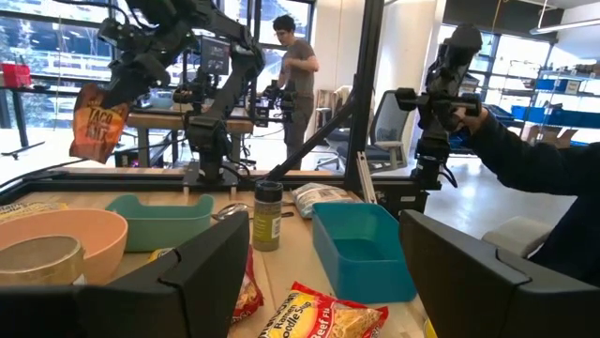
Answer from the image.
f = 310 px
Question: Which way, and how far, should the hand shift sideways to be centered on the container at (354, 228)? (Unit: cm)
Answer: right: 8.2

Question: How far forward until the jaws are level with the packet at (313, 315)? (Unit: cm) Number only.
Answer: 13.6

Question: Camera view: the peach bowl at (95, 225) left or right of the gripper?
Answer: left

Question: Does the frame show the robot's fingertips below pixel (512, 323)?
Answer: no

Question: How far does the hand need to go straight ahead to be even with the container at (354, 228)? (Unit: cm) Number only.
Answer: 37.9

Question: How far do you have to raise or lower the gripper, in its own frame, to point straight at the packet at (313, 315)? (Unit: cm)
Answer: down: 17.9

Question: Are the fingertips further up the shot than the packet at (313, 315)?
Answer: yes

